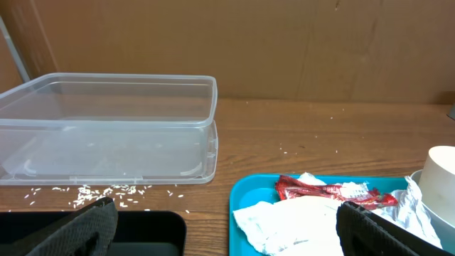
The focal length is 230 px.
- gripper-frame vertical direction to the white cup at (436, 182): Down.
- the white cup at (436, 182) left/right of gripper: Right.
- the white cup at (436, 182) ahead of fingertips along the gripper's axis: 12.8 centimeters.
